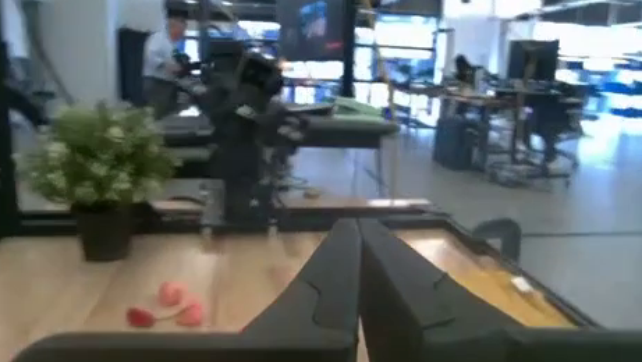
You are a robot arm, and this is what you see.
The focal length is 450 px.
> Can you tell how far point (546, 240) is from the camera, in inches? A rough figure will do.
~124 inches
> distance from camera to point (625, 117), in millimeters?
~4744 millimeters
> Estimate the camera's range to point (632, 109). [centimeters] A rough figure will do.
~469 centimeters
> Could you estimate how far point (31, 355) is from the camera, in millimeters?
~34 millimeters
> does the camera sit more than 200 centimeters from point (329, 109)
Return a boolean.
False
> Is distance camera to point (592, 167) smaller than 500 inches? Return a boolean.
True
